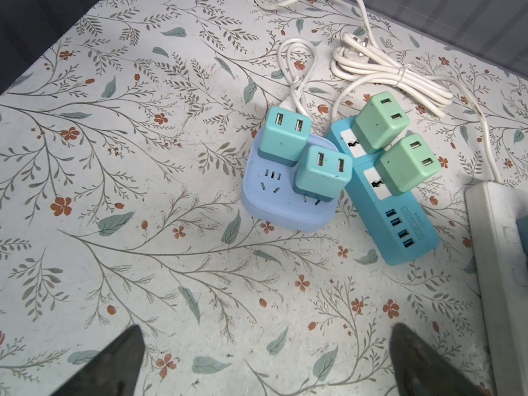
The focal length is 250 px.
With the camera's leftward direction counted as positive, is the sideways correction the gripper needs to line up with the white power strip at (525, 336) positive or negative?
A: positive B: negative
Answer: B
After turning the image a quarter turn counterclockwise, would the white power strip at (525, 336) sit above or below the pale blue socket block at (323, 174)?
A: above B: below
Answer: A
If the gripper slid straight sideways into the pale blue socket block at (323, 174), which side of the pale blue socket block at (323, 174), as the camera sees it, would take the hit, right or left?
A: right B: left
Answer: B
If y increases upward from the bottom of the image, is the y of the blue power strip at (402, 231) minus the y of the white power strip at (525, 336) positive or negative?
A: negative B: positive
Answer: B
